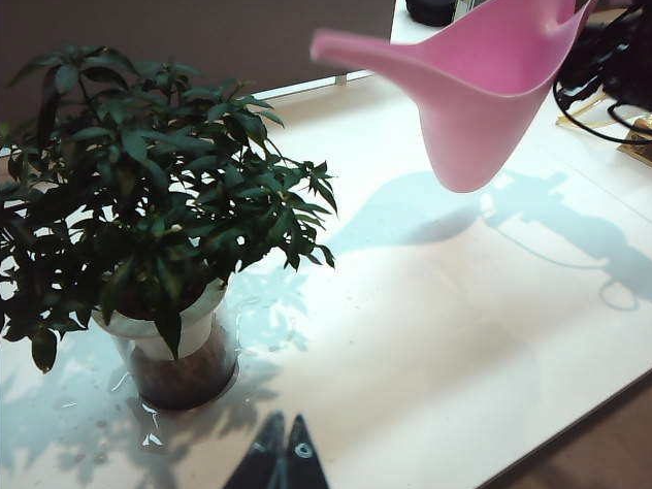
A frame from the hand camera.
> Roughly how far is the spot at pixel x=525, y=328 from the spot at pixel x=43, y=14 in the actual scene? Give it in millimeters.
728
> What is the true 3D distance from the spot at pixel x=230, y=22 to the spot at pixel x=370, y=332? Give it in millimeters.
543
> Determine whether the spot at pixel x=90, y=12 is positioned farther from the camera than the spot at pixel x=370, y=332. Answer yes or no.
yes
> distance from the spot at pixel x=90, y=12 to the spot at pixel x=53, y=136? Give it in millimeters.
485
